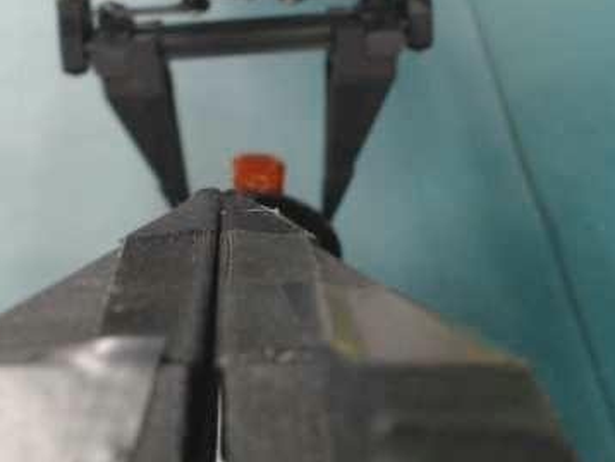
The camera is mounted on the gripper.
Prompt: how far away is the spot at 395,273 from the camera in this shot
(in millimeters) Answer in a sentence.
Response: The distance between the camera and the spot at 395,273 comes out to 480 mm.

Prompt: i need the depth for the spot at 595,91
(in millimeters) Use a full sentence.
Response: In camera coordinates, the spot at 595,91 has a depth of 578 mm.

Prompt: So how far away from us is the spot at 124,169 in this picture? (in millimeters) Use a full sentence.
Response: From the viewpoint of this photo, the spot at 124,169 is 533 mm away.

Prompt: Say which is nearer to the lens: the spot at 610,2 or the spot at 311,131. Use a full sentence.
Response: Out of the spot at 610,2 and the spot at 311,131, closest to the camera is the spot at 311,131.

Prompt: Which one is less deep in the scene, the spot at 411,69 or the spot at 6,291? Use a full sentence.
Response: Out of the spot at 411,69 and the spot at 6,291, closest to the camera is the spot at 6,291.

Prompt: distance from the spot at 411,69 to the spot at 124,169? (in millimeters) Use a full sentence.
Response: From the spot at 411,69 to the spot at 124,169 it is 169 mm.

